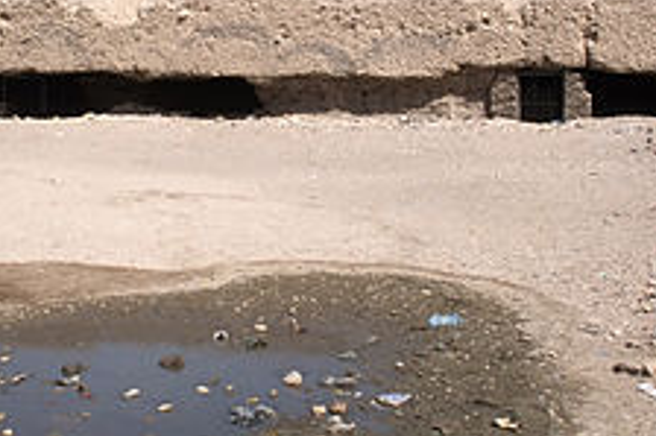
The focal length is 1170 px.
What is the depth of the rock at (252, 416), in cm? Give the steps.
Endpoints: (229, 417), (276, 412)
Real size ≈ 19.5 cm
Size in pixels = √((276 - 229)² + (417 - 412)²) = 47 px
Distance = focal length · real size / size in pixels = 1170 · 19.5 / 47 = 485.4 cm
